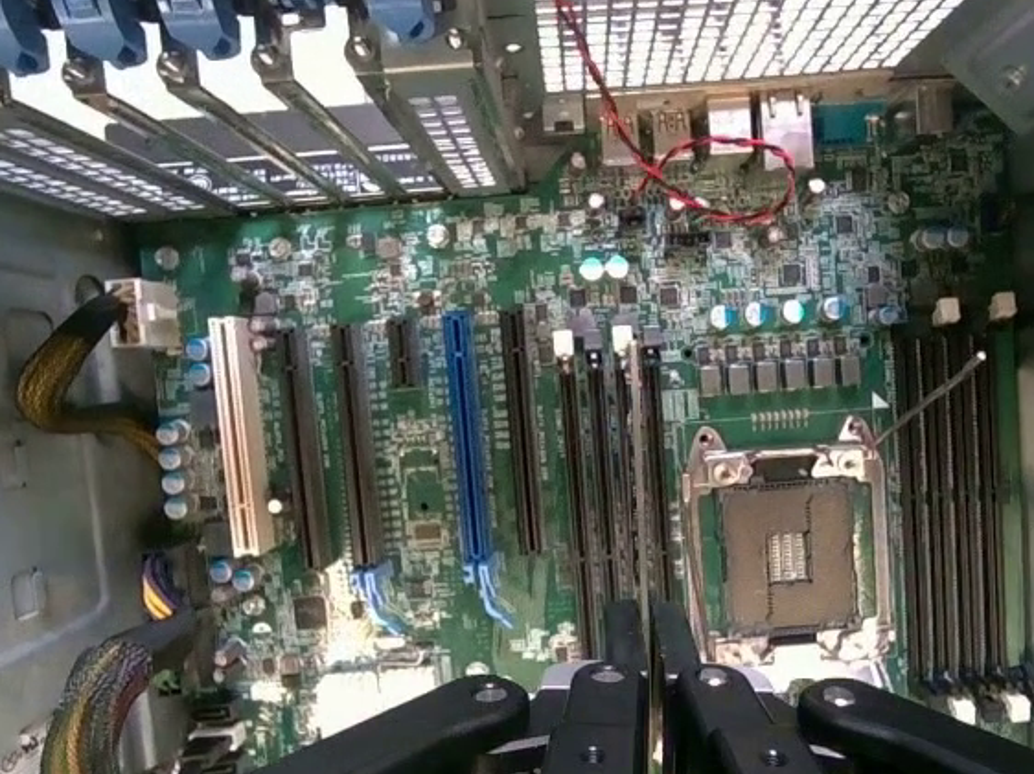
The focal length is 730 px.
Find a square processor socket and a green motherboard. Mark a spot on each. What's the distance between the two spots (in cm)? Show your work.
Square processor socket: at (786, 532), depth ~ 27.5 cm
Green motherboard: at (444, 348), depth ~ 27.2 cm
Gap across the image ~ 14.7 cm
Depth gap = 27.5 - 27.2 = 0.3 cm
Distance = sqrt(gap across the image**2 + depth gap**2) = sqrt(14.7**2 + 0.3**2) = 14.7 cm
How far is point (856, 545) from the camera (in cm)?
27.7
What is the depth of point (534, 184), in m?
0.269
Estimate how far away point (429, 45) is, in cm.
15.6
